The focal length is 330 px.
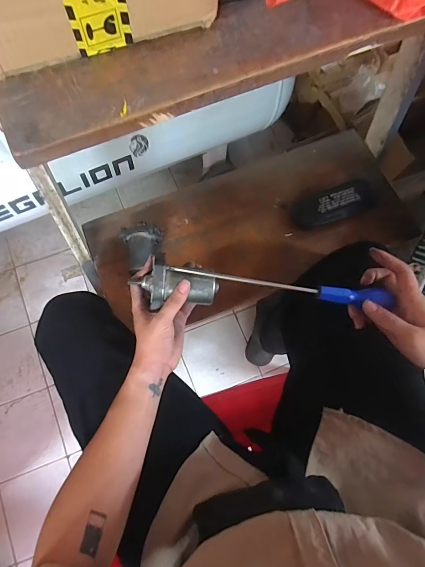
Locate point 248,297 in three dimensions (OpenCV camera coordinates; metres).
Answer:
(0.064, 0.030, 0.649)

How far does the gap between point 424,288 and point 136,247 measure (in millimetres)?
584

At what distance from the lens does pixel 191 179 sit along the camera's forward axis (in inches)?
45.05

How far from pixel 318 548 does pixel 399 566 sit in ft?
0.215

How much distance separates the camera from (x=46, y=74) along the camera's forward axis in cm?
28.2

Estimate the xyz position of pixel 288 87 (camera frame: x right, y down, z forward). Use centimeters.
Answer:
(17.6, -46.9, 85.6)

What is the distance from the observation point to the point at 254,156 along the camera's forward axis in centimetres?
121.4

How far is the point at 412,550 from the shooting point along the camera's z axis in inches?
11.88

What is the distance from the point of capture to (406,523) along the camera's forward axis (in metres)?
0.392

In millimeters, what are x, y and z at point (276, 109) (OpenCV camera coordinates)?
(154, -435, 887)

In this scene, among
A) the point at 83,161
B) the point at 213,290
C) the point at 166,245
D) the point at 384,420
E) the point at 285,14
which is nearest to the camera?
the point at 285,14

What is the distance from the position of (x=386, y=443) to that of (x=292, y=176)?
507mm

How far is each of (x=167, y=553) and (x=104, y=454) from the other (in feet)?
0.461

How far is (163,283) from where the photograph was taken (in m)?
0.429

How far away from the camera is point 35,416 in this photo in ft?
2.907

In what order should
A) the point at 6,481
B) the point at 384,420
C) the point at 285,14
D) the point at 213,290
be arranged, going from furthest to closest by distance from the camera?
the point at 6,481
the point at 384,420
the point at 213,290
the point at 285,14

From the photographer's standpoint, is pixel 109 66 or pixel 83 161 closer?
pixel 109 66

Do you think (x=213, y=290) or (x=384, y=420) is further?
(x=384, y=420)

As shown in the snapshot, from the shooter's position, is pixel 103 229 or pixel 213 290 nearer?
pixel 213 290

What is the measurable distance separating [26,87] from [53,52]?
0.036 m

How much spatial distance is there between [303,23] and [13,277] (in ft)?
3.248

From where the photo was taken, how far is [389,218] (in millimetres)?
692

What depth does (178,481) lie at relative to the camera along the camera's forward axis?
0.413m
